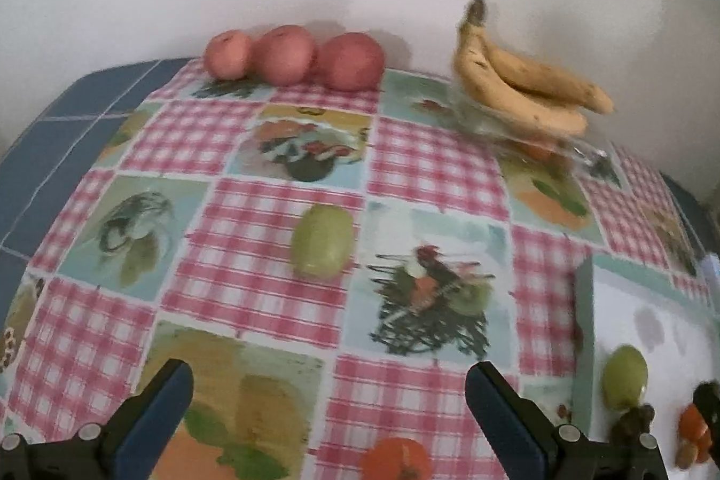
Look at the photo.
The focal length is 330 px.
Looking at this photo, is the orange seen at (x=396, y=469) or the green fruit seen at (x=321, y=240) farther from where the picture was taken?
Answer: That would be the green fruit.
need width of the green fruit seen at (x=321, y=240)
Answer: Around 39 millimeters, I'd say.
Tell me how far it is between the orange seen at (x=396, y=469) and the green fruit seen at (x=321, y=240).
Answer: Just about 137 millimeters.
